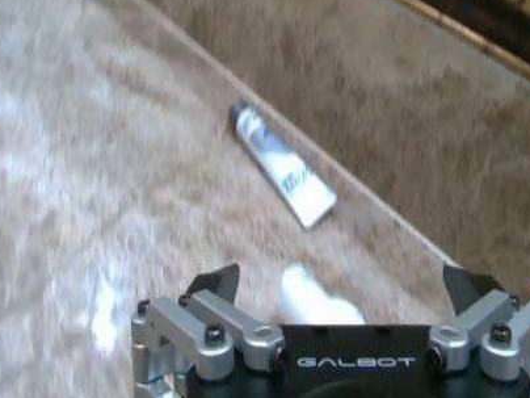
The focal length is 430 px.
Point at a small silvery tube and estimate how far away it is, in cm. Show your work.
Position in the image: (303, 189)
Edges: (231, 118), (323, 214)
Size in the image = sqrt((323 - 231)**2 + (214 - 118)**2) = 133 px
Actual size ~ 10.9 cm
Distance from the camera = focal length * actual size / size in the image = 430 * 10.9 / 133 = 35.2 cm
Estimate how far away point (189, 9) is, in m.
0.471
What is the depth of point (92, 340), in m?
0.235
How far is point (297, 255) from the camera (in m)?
0.308
